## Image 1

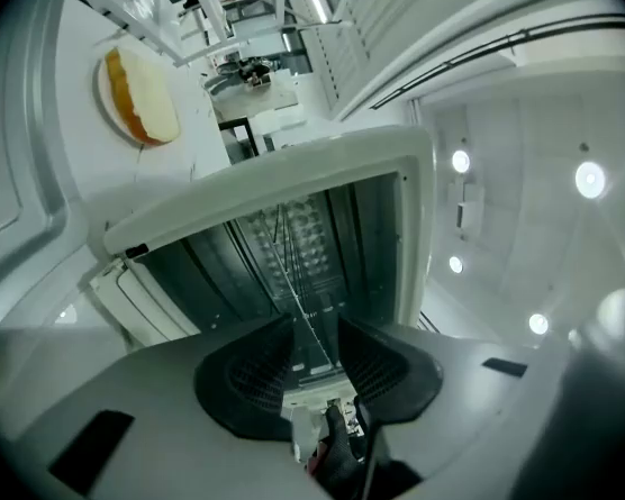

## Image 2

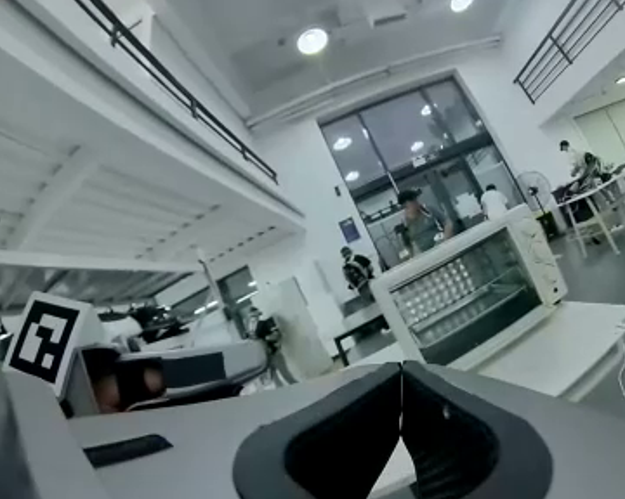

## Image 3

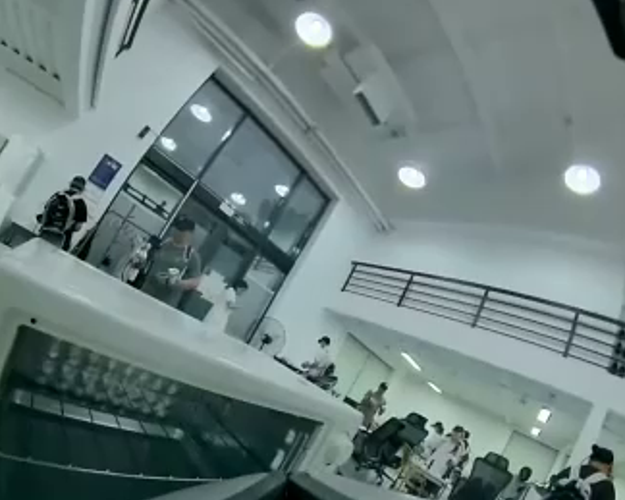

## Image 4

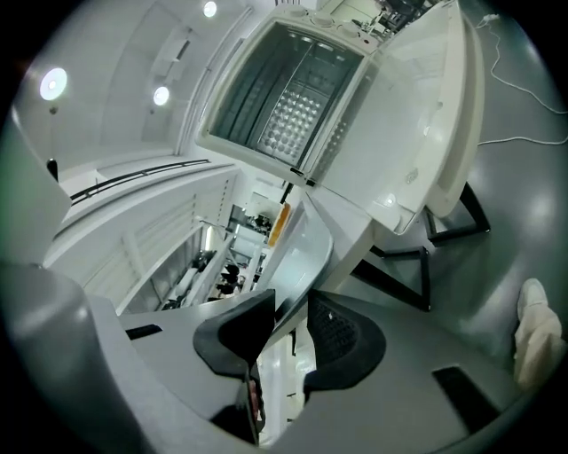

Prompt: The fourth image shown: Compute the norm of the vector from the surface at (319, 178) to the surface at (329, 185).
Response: ~0.075 m

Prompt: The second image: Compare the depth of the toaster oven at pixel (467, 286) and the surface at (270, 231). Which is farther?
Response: the surface at (270, 231)

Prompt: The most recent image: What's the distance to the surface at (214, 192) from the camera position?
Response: ~3.511 m

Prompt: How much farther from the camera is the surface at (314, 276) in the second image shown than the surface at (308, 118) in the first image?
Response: 1.401 m

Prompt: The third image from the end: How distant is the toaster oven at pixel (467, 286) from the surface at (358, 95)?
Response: ~5.256 m

